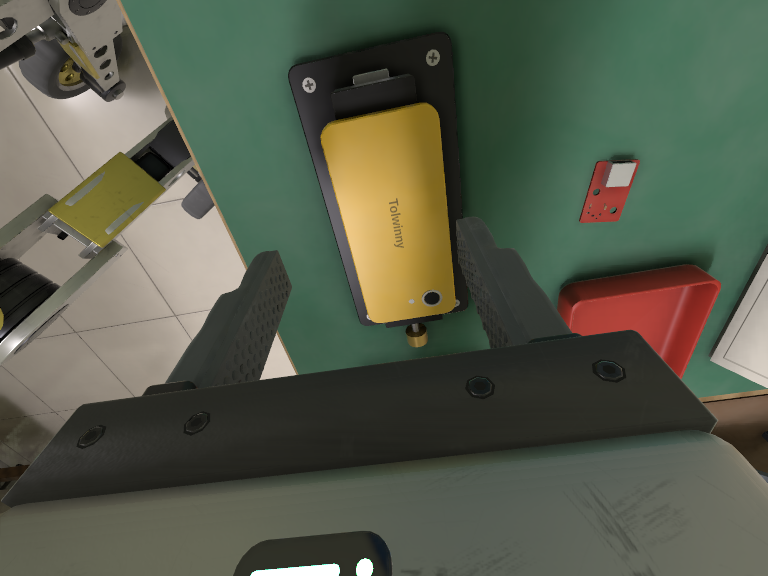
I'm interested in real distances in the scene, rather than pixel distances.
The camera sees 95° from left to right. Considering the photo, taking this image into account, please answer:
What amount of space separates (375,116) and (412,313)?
11.9 centimetres

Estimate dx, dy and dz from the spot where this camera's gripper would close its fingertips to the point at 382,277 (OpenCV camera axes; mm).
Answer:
(5, 8, 62)

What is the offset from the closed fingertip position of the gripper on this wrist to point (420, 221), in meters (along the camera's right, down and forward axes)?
(0.026, -0.022, 0.042)

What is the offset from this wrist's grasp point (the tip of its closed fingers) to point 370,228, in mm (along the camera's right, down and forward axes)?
(-1, -19, 44)

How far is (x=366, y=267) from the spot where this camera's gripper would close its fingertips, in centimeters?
5.8

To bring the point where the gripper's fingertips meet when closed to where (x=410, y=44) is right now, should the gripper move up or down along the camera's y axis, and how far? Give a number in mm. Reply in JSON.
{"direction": "up", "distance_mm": 105}

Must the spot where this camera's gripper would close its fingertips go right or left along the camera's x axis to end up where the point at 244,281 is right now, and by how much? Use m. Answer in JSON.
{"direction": "left", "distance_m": 0.046}

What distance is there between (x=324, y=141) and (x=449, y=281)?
0.351ft

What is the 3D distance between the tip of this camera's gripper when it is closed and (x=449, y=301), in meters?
0.09

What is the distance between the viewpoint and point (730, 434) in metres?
0.38

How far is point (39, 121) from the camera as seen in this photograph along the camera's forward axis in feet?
3.01

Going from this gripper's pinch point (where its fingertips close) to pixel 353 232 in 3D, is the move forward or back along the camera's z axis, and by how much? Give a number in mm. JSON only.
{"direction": "forward", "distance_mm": 45}

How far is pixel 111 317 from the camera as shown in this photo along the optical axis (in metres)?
1.29

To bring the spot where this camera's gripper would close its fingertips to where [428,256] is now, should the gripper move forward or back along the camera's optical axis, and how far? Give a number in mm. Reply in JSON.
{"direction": "forward", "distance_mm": 54}

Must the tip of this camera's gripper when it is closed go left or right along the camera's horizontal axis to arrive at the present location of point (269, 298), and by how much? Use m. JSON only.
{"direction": "left", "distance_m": 0.037}

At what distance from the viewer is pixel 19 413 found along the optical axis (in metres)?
1.58

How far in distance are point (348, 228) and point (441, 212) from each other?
0.05m

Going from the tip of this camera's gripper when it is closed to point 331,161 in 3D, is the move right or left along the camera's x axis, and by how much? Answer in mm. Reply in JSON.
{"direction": "left", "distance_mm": 20}

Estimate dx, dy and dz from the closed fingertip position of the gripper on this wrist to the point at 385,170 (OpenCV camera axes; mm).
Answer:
(7, -45, 26)

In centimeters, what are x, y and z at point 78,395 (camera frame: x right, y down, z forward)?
(-132.3, 46.6, 152.4)
